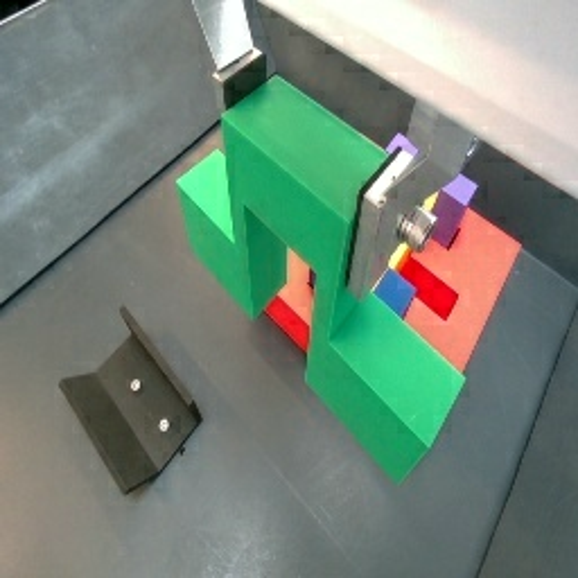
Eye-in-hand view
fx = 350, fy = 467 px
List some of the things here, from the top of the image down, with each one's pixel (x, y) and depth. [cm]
1. purple block: [452, 202]; 37.4 cm
2. yellow block: [400, 256]; 37.0 cm
3. blue block: [393, 290]; 32.2 cm
4. black metal bracket: [136, 412]; 37.9 cm

